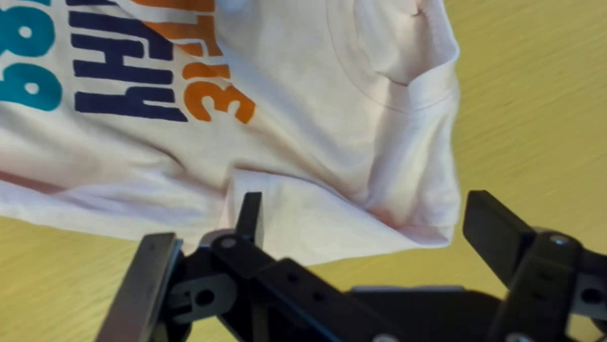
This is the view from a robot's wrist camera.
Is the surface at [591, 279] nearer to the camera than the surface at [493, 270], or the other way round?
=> The surface at [591, 279].
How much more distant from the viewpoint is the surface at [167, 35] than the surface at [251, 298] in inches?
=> 3.9 inches.
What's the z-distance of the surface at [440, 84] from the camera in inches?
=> 8.3 inches.
